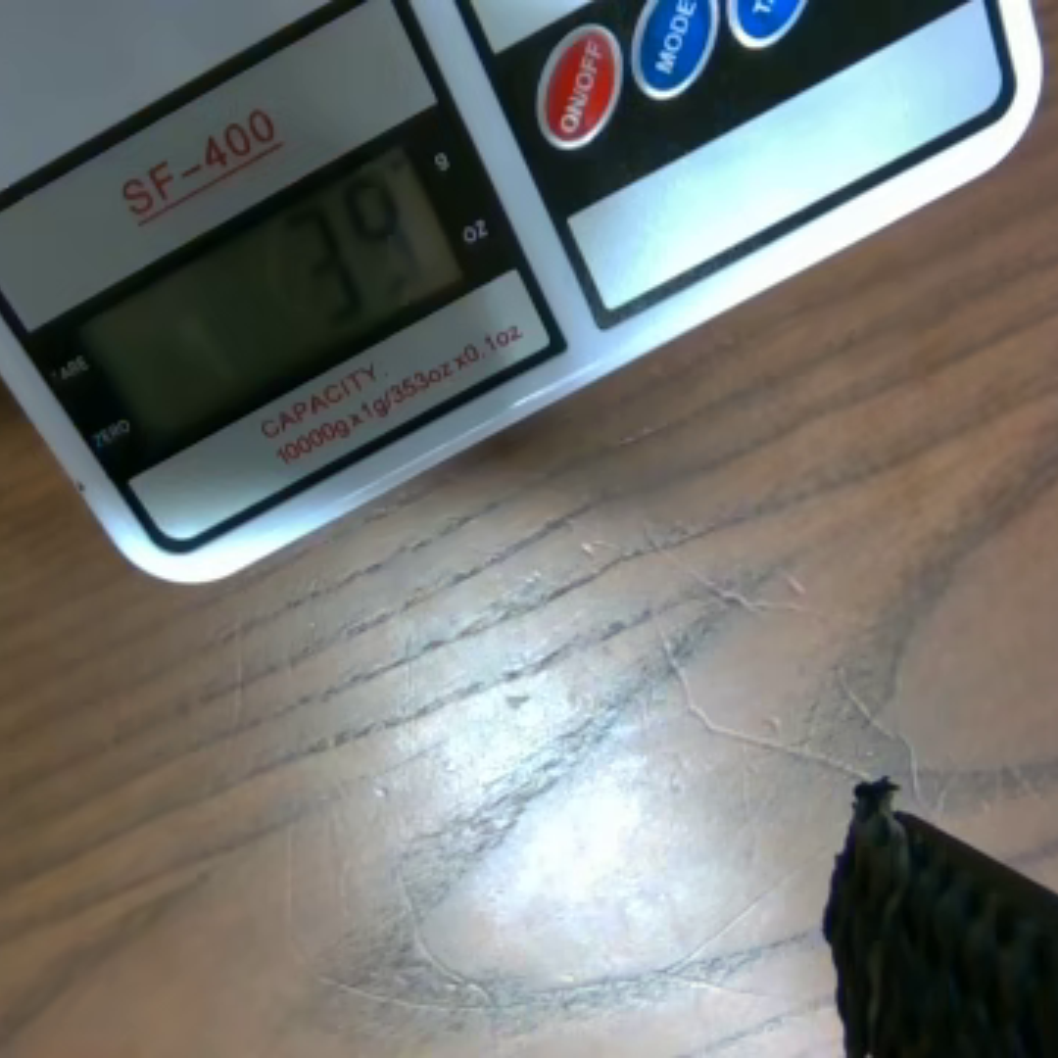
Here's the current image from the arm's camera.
Q: Should the scale near (x=310, y=224) be slid right or left to be centred horizontally, assuming the camera doesn't move? Return JSON.
A: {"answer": "right"}
Q: Compared with 0.9cm, is the display narrower? Return JSON.
A: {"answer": false}
Q: With respect to the scale near (x=310, y=224), what is the relative position of the display near (x=230, y=327) along the camera's left/right, up/down and forward/back axes? Answer in centimeters. Count right and down and forward as positive. Return JSON.
A: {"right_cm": -1.2, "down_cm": 1.4, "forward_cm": 0.3}
